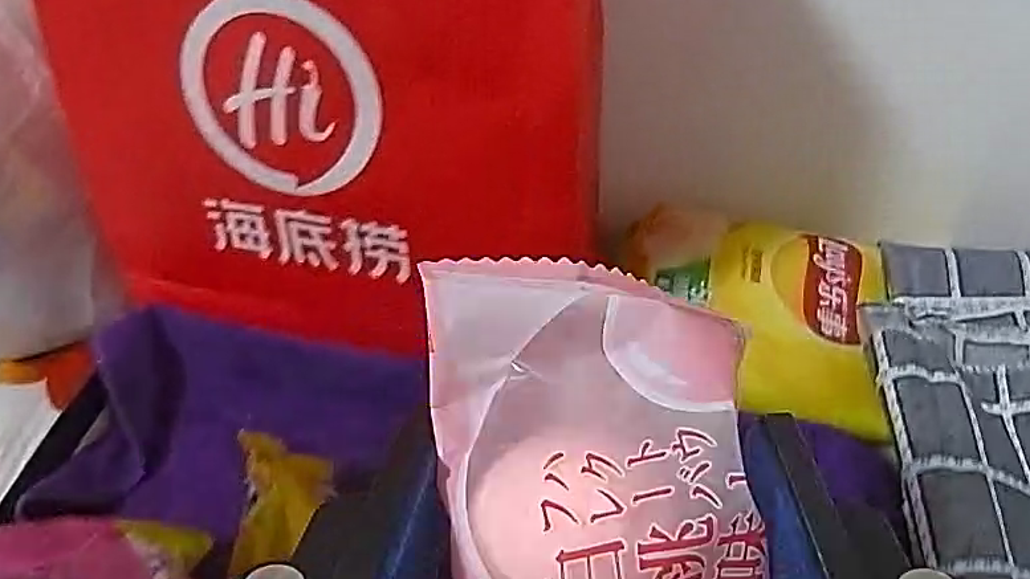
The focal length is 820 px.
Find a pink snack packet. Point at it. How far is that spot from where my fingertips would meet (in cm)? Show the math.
Where the fingertips would meet: at (606, 448), depth ≈ 12.9 cm
Pink snack packet: at (610, 550), depth ≈ 9.3 cm
Ahead = object depth - fingertip depth = 9.3 - 12.9 = -3.6 cm
Right of the fingertips ≈ 0.0 cm
Down from the fingertips ≈ 0.3 cm
Straight-line distance = √(ahead² + right² + down²) = √((-3.6)² + 0.0² + 0.3²) = 3.6 cm
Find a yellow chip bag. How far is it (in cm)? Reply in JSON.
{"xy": [794, 286], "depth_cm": 36.6}
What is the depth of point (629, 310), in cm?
10.4
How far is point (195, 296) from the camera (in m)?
0.345
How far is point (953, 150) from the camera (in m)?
0.390
